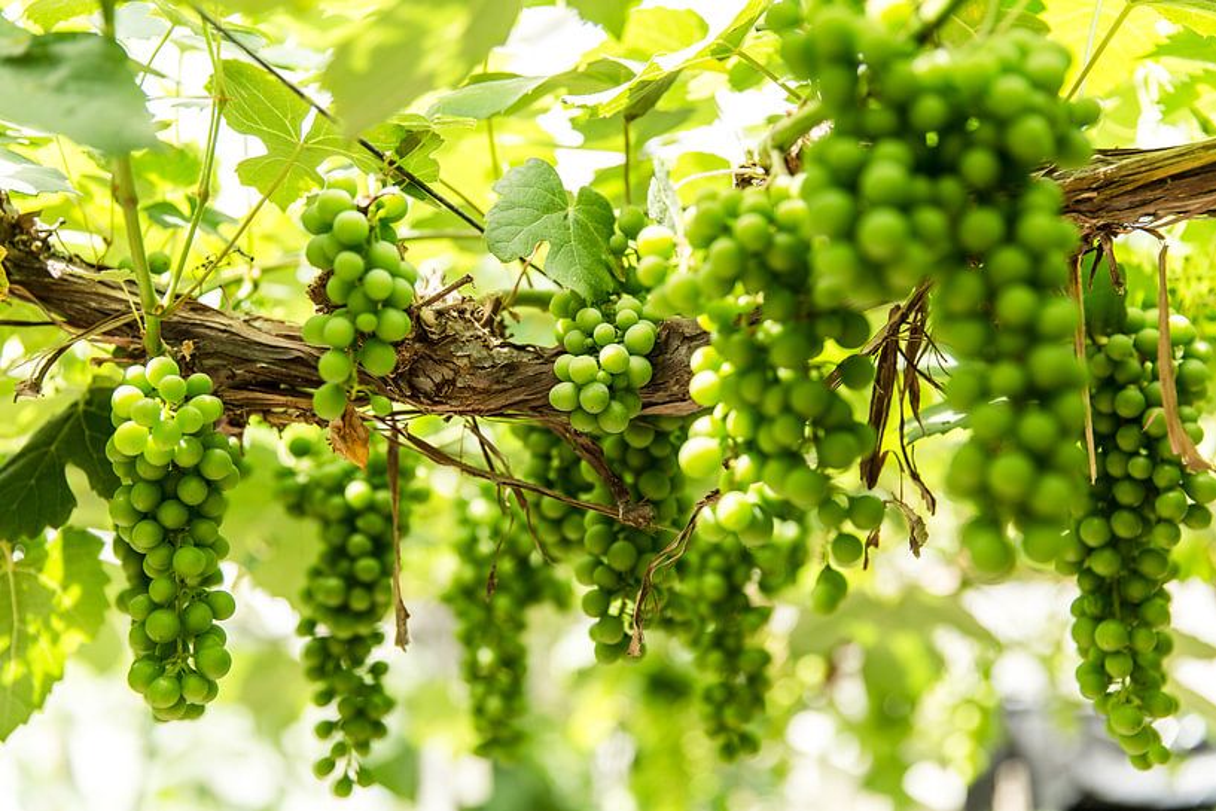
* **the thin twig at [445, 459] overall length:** 0.13 m.
